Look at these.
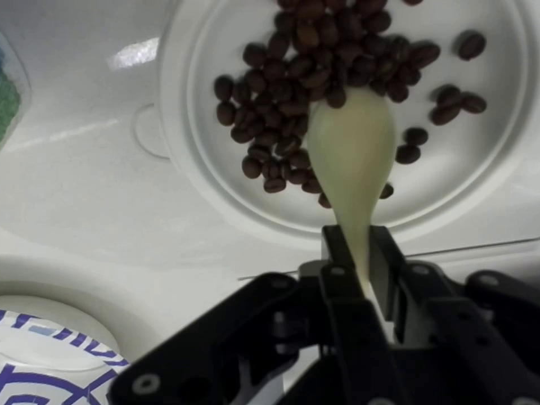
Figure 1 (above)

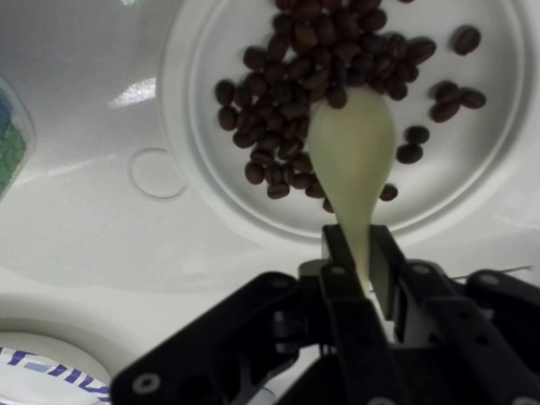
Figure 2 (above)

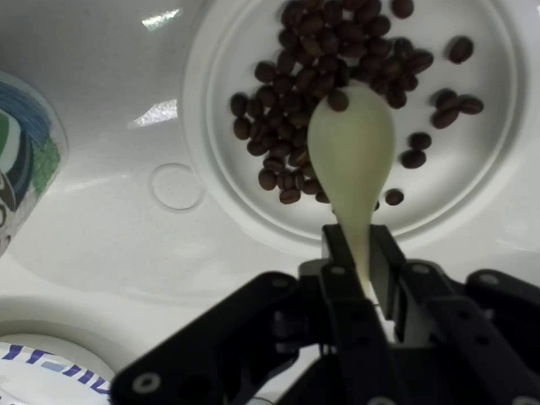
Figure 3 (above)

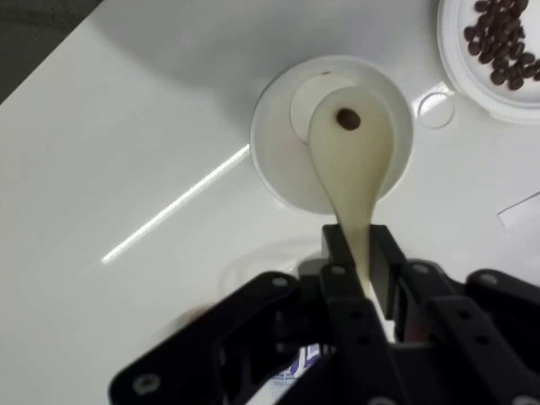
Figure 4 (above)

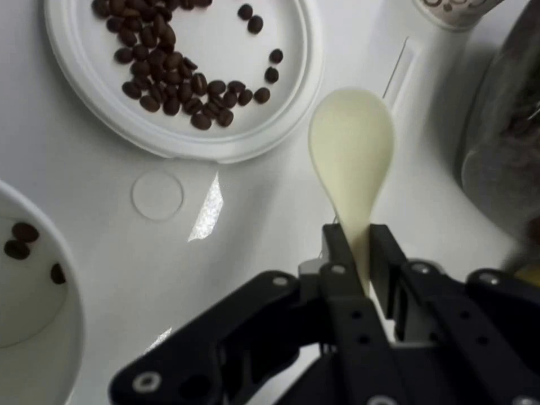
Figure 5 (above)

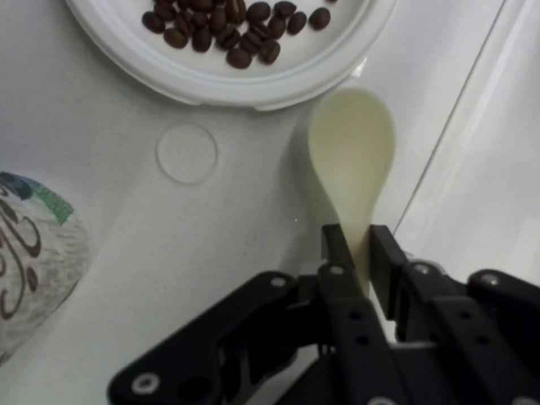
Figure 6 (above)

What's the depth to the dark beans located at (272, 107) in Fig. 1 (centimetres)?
The camera is separated from the dark beans located at (272, 107) in Fig. 1 by 17.0 cm.

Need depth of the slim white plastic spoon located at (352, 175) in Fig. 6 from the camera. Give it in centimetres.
Relative to the camera, the slim white plastic spoon located at (352, 175) in Fig. 6 sits at a depth of 16.2 cm.

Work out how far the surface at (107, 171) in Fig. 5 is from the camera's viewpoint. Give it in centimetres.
The surface at (107, 171) in Fig. 5 appears at a camera distance of 21.8 cm.

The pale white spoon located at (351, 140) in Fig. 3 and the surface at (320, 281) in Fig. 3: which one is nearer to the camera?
For the pale white spoon located at (351, 140) in Fig. 3 versus the surface at (320, 281) in Fig. 3, closer to the camera is the surface at (320, 281) in Fig. 3.

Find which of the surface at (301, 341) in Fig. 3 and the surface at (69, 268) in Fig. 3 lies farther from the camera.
Of the surface at (301, 341) in Fig. 3 and the surface at (69, 268) in Fig. 3, the more distant from the viewpoint is the surface at (69, 268) in Fig. 3.

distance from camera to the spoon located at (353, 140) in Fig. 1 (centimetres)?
The camera is separated from the spoon located at (353, 140) in Fig. 1 by 16.6 cm.

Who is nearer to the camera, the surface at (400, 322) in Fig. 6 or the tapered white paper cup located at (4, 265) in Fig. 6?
Of the two, the surface at (400, 322) in Fig. 6 and the tapered white paper cup located at (4, 265) in Fig. 6, the one nearest the camera is the tapered white paper cup located at (4, 265) in Fig. 6.

